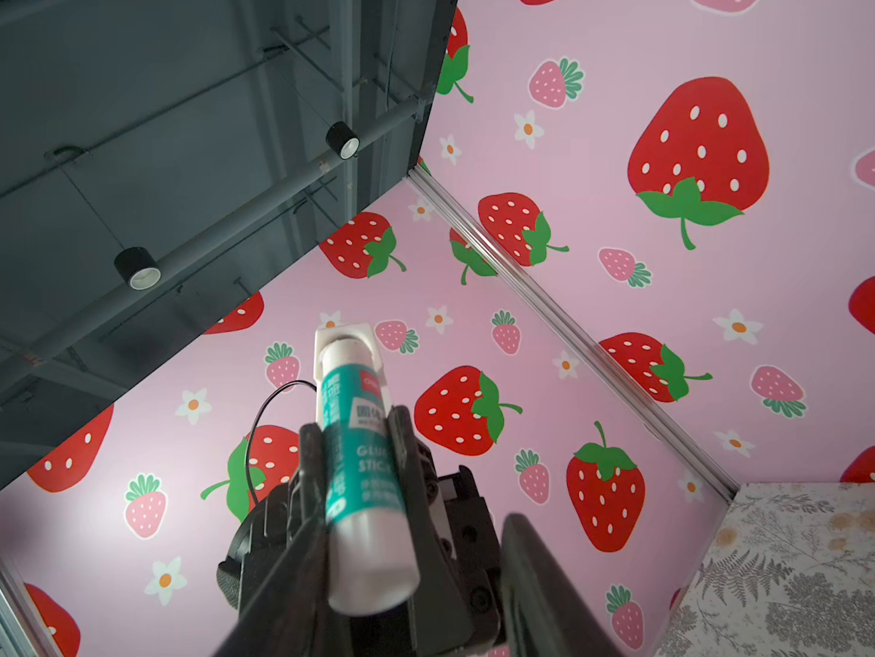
**Relative to the gripper, how far over to the left or right is the glue stick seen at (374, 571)?**
It's 0.3 inches to the left.

